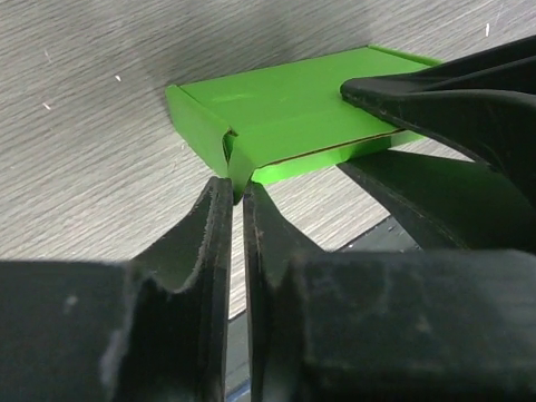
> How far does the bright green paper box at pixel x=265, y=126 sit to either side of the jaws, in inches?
0.4 inches right to line up with the bright green paper box at pixel x=265, y=126.
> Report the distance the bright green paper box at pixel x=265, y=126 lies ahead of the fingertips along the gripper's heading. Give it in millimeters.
About 26 millimeters along the axis.
